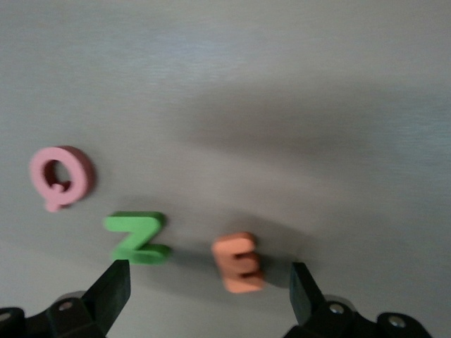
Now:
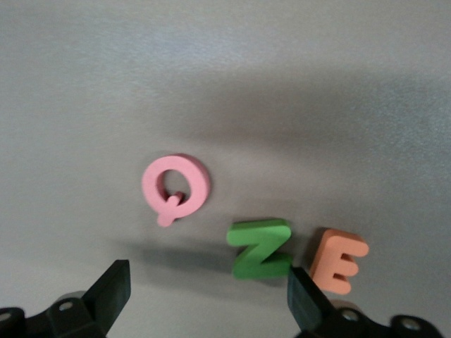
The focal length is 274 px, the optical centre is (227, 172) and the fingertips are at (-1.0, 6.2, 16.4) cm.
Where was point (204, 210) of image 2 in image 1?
[90, 200]
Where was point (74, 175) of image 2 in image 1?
out of view
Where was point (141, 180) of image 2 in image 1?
[28, 167]
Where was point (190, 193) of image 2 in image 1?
[73, 183]
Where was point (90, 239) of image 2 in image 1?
out of view
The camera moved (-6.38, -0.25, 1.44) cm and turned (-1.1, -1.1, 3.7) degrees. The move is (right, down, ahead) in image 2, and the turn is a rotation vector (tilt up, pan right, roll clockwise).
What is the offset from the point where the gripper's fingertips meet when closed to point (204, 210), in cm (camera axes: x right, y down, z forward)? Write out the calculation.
In image 1: (90, 200)
Lens distortion: small
Corrected for the turn = (90, 200) rotated by (1.1, 1.1, -3.7) degrees = (99, 203)
Parallax in x = 99 − 204 = -105 px
Pixels from centre = 99 − 227 = -128 px
Depth = (focal length × move right − pixels from centre × move ahead) / parallax = (274 × (-6.38) − (-128) × 1.44) / (-105) = (-1748.12 − (-184.32)) / (-105) = -1563.8 / (-105) = 14.9 cm
Right of the camera = (x − centre x) × depth / focal length = (204 − 227) × 14.9 / 274 = -1.3 cm
Down from the camera = (y − centre y) × depth / focal length = (210 − 172) × 14.9 / 274 = 2.1 cm
Offset = (right, down, depth) − fingertips = (-1.3, 2.1, 14.9) − (-1.0, 6.2, 16.4) = (-0.3, -4.1, -1.5) cm
If I closed now, would that point be between the fingertips? no
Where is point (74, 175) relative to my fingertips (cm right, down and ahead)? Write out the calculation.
In image 1: out of view, so can't triangulate
Depth ≈ 15.0 cm
Right of the camera = (x − centre x) × depth / focal length = (74 − 227) × 15.0 / 274 = -8.4 cm
Down from the camera = (y − centre y) × depth / focal length = (175 − 172) × 15.0 / 274 = 0.2 cm
Offset = (right, down, depth) − fingertips = (-8.4, 0.2, 15.0) − (-1.0, 6.2, 16.4) = (-7.4, -6.0, -1.4) cm
If I closed now, would that point be between the fingertips? no
